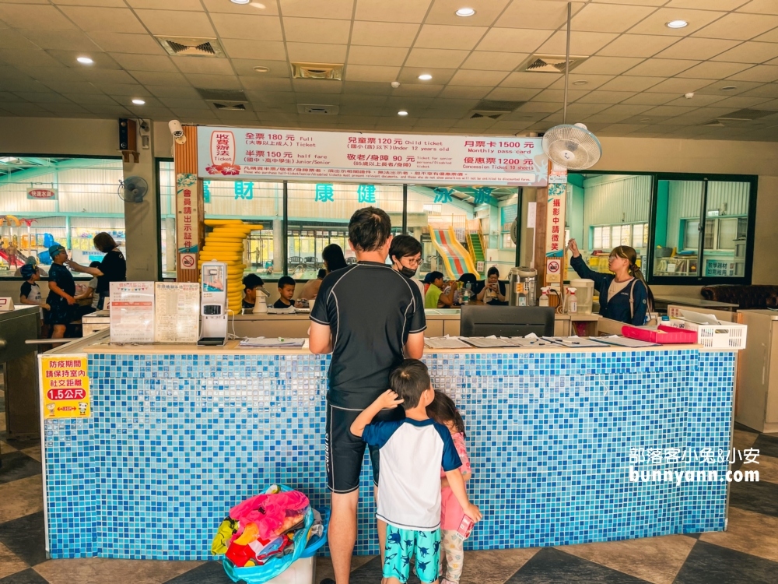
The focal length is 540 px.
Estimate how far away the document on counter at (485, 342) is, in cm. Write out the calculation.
Edges: (460, 336), (517, 345)
Real size ≈ 30.5 cm
Apparent size = √((517 - 460)² + (345 - 336)²) = 58 px
Distance from the camera = focal length × real size / apparent size = 540 × 30.5 / 58 = 284.0 cm
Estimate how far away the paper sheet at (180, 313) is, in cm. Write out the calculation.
Edges: (177, 282), (177, 342)
Real size ≈ 29.9 cm
Apparent size = 342 - 282 = 60 px
Distance from the camera = focal length × real size / apparent size = 540 × 29.9 / 60 = 269.1 cm
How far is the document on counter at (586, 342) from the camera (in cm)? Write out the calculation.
Edges: (562, 345), (608, 345)
Real size ≈ 24.6 cm
Apparent size = 608 - 562 = 46 px
Distance from the camera = focal length × real size / apparent size = 540 × 24.6 / 46 = 288.8 cm
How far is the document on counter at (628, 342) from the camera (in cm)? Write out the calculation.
Edges: (591, 336), (650, 346)
Real size ≈ 31.8 cm
Apparent size = √((650 - 591)² + (346 - 336)²) = 60 px
Distance from the camera = focal length × real size / apparent size = 540 × 31.8 / 60 = 286.2 cm
